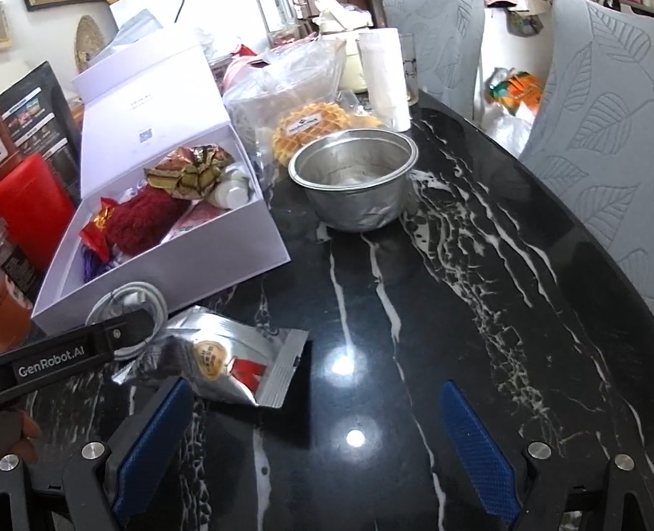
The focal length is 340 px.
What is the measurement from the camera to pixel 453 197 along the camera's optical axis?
0.27m

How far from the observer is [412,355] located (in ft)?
0.59

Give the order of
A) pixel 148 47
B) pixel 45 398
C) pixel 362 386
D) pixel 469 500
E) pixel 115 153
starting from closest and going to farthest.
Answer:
pixel 469 500
pixel 362 386
pixel 45 398
pixel 115 153
pixel 148 47

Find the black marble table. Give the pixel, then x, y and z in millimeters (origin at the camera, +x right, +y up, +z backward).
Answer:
(515, 303), at (118, -23, -187)

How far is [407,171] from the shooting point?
219 mm

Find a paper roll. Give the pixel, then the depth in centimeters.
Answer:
[385,74], 34.0 centimeters

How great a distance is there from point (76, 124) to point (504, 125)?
5.738 feet

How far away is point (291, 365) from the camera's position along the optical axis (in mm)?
168

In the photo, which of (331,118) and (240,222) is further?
(331,118)

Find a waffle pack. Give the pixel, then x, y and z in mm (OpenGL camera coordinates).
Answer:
[316, 124], at (-10, 145, -325)

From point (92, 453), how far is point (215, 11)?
1159mm

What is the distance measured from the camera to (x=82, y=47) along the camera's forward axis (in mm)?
478

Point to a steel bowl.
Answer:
(354, 176)

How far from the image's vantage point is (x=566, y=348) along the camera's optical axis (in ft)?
0.51

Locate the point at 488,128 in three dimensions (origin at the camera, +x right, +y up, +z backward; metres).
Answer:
(0.853, 0.730, -1.528)

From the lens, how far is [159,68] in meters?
0.43

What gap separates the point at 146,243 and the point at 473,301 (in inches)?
11.38

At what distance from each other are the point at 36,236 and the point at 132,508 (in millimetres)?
419

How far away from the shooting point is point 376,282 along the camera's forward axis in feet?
0.74

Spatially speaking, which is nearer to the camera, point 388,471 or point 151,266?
point 388,471

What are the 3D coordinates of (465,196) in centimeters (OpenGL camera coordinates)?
(12.0, 6.1, -27.3)

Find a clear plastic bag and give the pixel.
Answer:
(280, 81)
